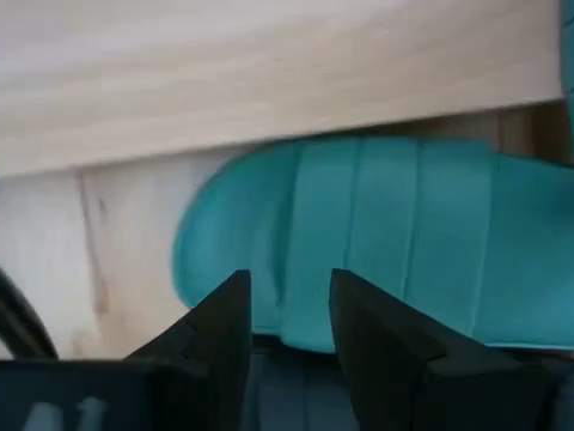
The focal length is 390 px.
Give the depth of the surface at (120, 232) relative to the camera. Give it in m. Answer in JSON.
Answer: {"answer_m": 0.209}
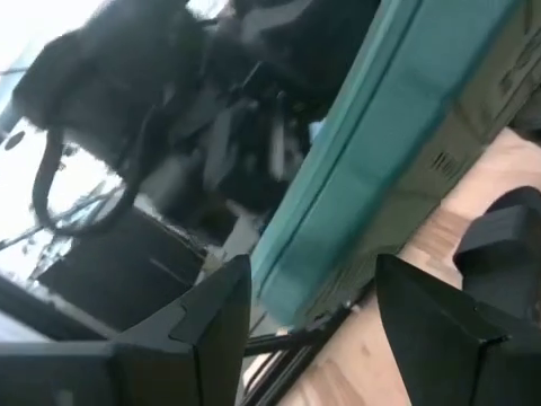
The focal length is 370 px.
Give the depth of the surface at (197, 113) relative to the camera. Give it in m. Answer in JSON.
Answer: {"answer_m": 0.192}
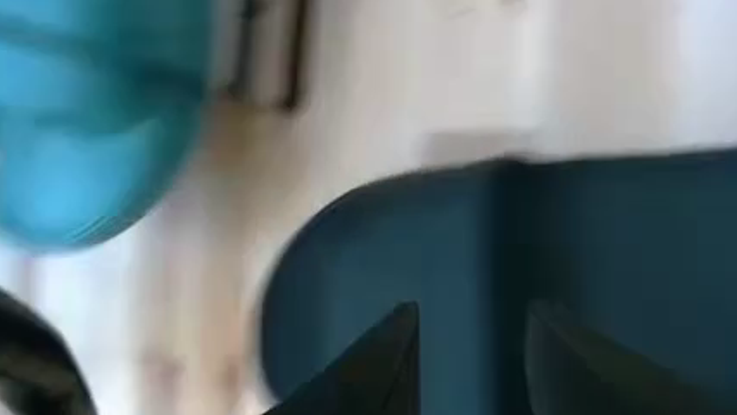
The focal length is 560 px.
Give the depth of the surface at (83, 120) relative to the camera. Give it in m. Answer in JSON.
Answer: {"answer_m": 0.198}
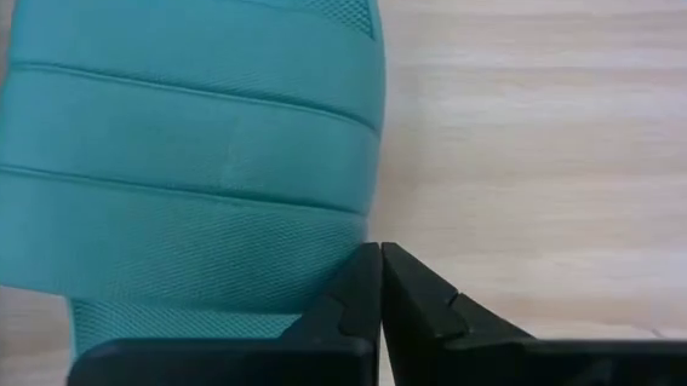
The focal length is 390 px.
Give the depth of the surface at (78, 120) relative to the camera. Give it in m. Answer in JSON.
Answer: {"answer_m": 0.091}
